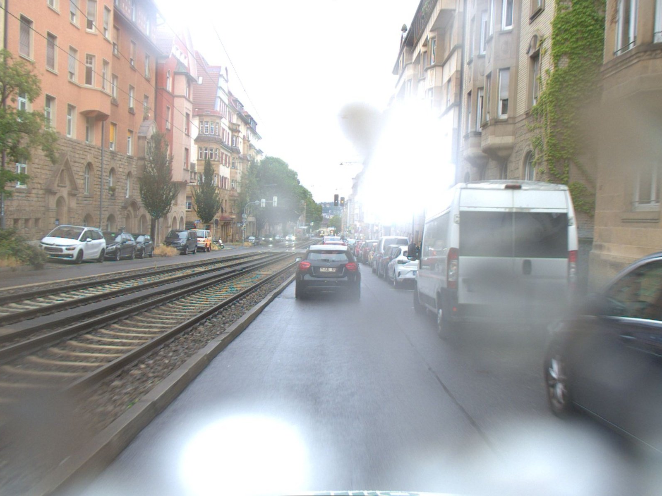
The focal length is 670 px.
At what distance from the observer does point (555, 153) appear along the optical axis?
21249mm

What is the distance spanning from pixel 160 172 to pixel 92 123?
5.72 metres

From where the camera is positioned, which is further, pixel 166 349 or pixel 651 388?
pixel 166 349

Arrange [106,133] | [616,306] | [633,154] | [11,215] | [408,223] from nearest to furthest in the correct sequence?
1. [616,306]
2. [633,154]
3. [11,215]
4. [106,133]
5. [408,223]

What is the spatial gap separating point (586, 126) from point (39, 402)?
1854 centimetres

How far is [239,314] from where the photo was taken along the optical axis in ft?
45.5

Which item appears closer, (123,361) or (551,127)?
(123,361)

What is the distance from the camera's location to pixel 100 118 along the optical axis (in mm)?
43476

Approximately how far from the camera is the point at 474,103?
30.0 metres

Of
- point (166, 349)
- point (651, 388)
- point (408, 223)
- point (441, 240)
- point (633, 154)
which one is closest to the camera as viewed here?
point (651, 388)

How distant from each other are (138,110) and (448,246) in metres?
47.9

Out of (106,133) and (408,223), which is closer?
(106,133)

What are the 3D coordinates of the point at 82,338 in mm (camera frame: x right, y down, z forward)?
(-3788, 1321, 10216)

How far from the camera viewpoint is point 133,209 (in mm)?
53728

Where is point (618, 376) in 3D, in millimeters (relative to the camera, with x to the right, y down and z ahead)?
(2173, 924, 5047)

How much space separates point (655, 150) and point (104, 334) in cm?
1226

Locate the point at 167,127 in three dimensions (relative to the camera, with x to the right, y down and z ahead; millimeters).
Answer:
(-15834, -11112, 64771)

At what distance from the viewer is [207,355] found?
8.25 metres

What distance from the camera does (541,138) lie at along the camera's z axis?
2231 cm

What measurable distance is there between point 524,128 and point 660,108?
35.2ft

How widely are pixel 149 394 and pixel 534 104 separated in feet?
68.9

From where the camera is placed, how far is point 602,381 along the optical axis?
5286mm

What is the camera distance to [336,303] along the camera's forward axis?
56.9 ft
